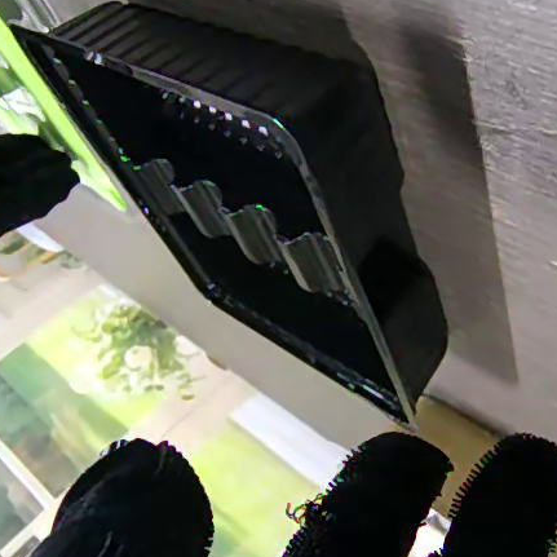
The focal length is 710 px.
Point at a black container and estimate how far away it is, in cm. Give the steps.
Location: (286, 251)
Endpoints: (157, 11), (432, 374)
Apparent size = sqrt((432 - 157)^2 + (374 - 11)^2) = 455 px
Physical size: about 15.6 cm
Distance from the camera = focal length * physical size / apparent size = 710 * 15.6 / 455 = 24.3 cm
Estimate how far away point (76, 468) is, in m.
0.70
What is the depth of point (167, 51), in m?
0.20
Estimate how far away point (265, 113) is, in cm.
16.6
